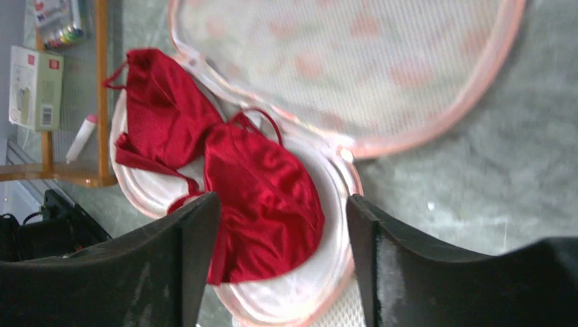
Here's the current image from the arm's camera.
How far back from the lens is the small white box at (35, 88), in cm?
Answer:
40.8 cm, roughly.
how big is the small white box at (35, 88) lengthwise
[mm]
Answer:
It comes to about 111 mm.
